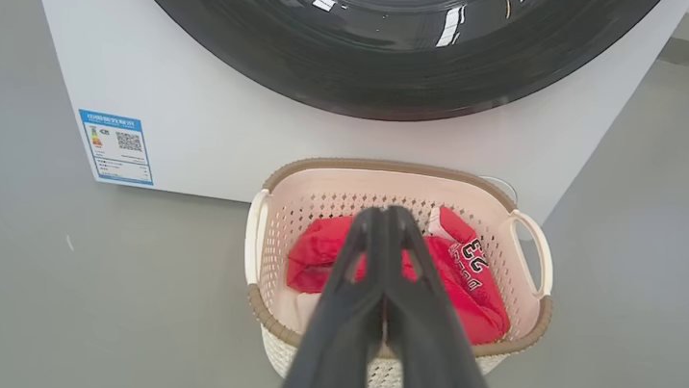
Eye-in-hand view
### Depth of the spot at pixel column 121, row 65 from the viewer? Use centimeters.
47.2 centimeters.

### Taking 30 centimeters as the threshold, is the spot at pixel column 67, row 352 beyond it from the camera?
Yep.

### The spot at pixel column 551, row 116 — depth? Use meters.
0.471 meters.

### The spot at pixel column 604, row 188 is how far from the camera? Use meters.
0.757 meters.

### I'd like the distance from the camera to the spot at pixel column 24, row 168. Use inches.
24.1 inches.

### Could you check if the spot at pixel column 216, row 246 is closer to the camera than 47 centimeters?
Nope.

